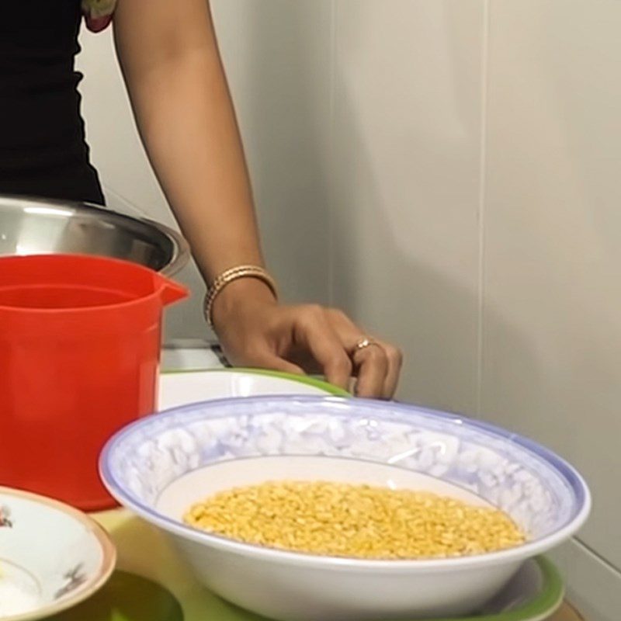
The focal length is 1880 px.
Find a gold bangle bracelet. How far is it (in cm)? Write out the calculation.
Pixel: (230, 279)
Opposite edges: (205, 300), (265, 269)
Size in the image = √((265 - 205)² + (300 - 269)²) = 68 px
Physical size ≈ 5.1 cm
Depth = focal length × physical size / size in the image = 1880 × 5.1 / 68 = 141.0 cm
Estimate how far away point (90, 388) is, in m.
0.941
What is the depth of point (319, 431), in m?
0.983
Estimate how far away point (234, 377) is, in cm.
113.0
